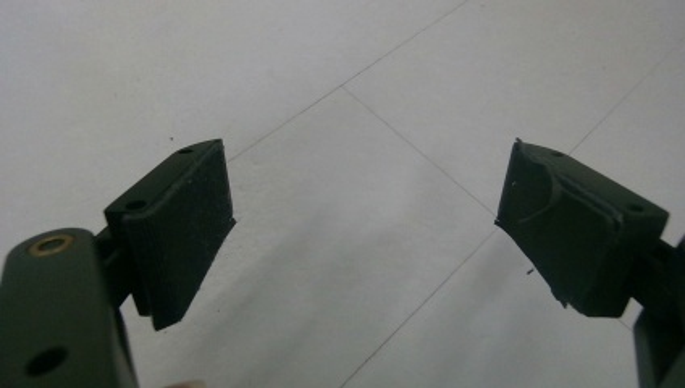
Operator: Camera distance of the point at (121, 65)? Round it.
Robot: roughly 17 cm
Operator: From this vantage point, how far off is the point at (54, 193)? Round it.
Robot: roughly 14 cm
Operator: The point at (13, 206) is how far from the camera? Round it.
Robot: roughly 14 cm
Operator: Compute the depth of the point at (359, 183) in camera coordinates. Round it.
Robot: roughly 14 cm
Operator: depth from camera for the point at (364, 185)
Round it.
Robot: roughly 14 cm
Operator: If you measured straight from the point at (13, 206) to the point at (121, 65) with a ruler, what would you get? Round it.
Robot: roughly 8 cm
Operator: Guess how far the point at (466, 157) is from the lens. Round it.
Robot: roughly 15 cm
